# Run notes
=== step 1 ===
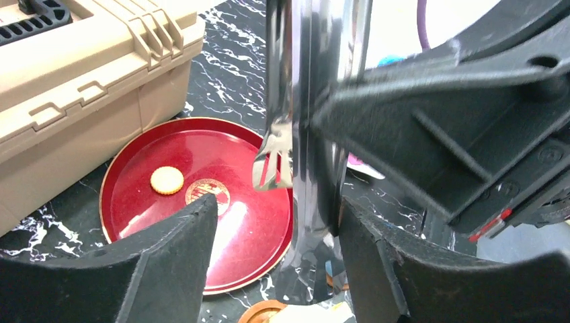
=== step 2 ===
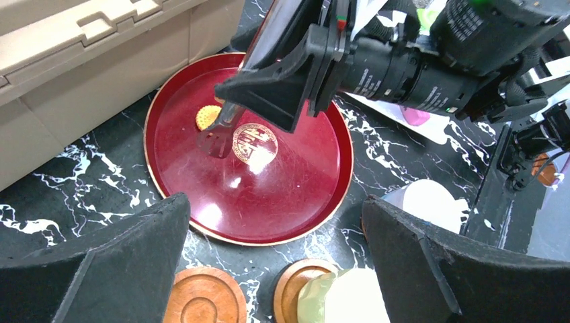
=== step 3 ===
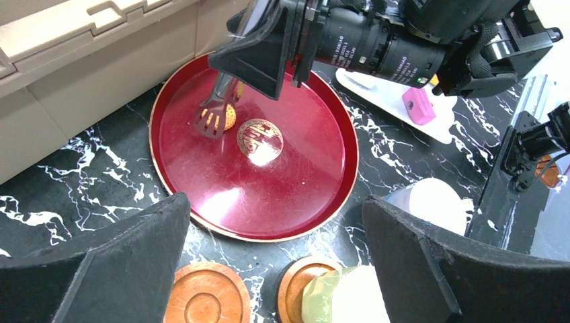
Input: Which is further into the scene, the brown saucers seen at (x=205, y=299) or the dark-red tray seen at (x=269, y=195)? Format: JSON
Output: {"answer": "dark-red tray"}
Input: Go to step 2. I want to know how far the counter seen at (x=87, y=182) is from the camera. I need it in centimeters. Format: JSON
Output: {"answer_cm": 35.4}
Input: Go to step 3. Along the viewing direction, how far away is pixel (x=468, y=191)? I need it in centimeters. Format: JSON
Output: {"answer_cm": 52.5}
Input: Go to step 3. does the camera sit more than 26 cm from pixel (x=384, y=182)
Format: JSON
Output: {"answer": true}
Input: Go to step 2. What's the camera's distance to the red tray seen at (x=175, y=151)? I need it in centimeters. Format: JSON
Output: {"answer_cm": 39.8}
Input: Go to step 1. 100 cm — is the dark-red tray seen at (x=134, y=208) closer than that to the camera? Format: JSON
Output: {"answer": true}
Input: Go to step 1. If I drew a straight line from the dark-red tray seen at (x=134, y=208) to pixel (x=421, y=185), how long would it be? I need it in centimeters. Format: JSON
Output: {"answer_cm": 41.8}
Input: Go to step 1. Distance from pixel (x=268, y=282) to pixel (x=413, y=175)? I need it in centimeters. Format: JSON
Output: {"answer_cm": 36.5}
